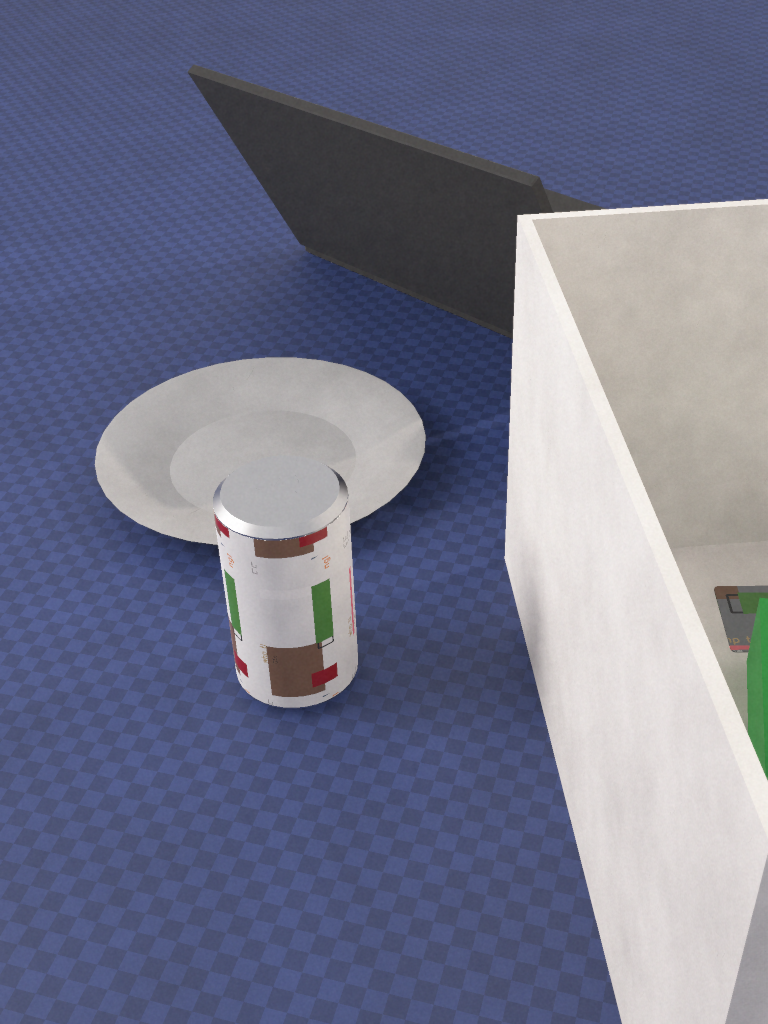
Query: How far is pixel 458,282 from where the picture was taken?
Result: ~93.6 centimetres
Query: How far is the can located at 288,579 from where the picture was taken?
Result: ~60.2 centimetres
Query: How far is pixel 583,131 from where the picture was taken?
Result: ~128.9 centimetres
Query: How far is the plate located at 250,421 from where the picture was taken?
Result: ~87.3 centimetres
Query: How far is pixel 265,429 from where the picture was taken?
Result: ~86.4 centimetres
